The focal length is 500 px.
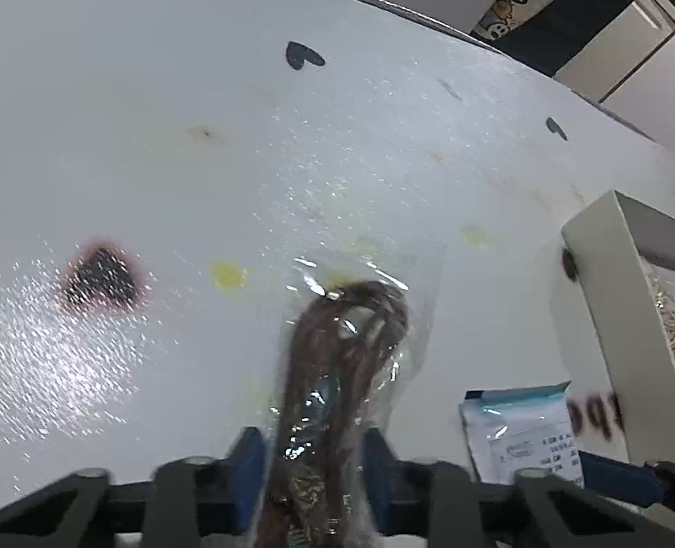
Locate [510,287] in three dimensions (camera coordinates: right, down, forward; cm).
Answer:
(10.0, 0.7, 27.6)

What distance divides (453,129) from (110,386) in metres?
0.277

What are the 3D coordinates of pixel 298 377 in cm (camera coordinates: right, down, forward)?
(-1.3, 3.5, 16.5)

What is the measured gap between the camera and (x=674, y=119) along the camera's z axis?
1.574 metres

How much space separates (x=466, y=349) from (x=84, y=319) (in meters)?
0.172

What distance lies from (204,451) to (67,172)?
129 millimetres

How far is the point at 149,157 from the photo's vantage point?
20.8 centimetres

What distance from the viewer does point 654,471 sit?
6.83 inches

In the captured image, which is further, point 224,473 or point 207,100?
point 207,100

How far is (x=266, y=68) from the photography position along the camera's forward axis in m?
0.275

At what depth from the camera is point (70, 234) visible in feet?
0.570

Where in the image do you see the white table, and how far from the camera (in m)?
(115, 106), 0.214 m

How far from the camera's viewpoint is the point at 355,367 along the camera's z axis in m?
0.167

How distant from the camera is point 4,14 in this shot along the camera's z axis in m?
0.211

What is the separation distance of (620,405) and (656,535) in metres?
0.253

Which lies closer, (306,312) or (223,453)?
(223,453)

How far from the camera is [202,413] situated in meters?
0.165

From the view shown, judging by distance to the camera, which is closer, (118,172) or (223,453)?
(223,453)
